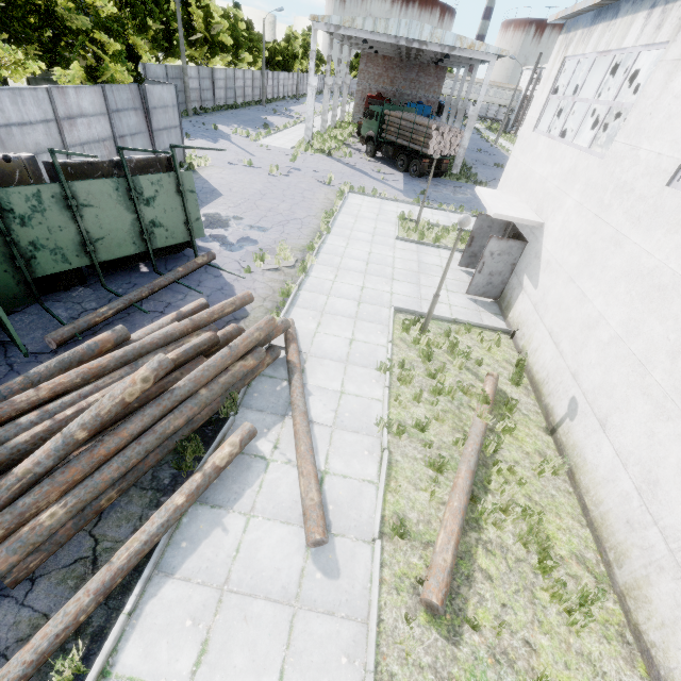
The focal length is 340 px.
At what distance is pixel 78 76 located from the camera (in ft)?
53.3

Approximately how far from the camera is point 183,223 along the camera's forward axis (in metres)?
10.7

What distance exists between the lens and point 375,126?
2798cm

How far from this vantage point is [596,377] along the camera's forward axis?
261 inches

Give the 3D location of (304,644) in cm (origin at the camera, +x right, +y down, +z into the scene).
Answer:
(-45, 383, 429)

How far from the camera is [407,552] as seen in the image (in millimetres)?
5301

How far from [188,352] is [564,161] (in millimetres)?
11050

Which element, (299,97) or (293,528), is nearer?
(293,528)

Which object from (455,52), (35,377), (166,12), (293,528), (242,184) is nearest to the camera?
(293,528)

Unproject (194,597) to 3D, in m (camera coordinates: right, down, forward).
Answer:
(-1.93, 3.39, 4.50)

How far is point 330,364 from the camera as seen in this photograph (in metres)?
8.39

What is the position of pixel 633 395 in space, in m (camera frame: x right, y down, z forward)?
(4.91, 0.92, 5.71)

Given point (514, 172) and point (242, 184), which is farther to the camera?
point (242, 184)

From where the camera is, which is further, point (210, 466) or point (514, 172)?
point (514, 172)

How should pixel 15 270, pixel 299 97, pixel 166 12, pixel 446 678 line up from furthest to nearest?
1. pixel 299 97
2. pixel 166 12
3. pixel 15 270
4. pixel 446 678

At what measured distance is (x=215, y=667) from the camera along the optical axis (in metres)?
4.02

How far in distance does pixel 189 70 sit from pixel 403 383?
39.7m

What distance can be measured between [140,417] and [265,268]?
7132 mm

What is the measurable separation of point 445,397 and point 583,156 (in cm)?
709

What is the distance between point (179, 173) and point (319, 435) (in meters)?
8.65

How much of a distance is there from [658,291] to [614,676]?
18.5 ft

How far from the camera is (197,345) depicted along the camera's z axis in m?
6.88

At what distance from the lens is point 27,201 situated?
7738 mm
